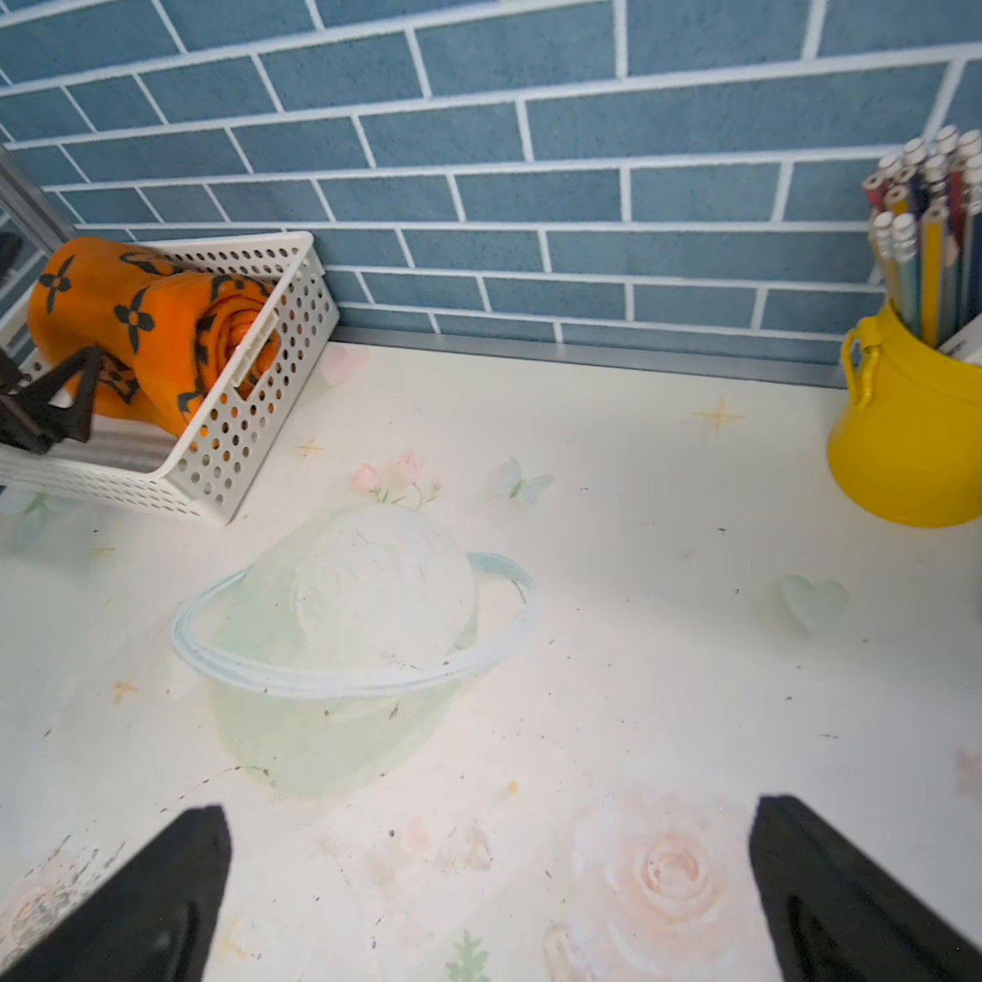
Quick one: gripper-relative move to the yellow bucket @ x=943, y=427, all three components? Measure in cm.
right by 22.5, then up by 0.1, then forward by 19.3
The white perforated basket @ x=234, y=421, left or right of the fingertips, and how much? Measure in cm.
left by 19.5
At what distance from the camera does the white perforated basket appear? Measure in cm. Leave out the unit.
44.5
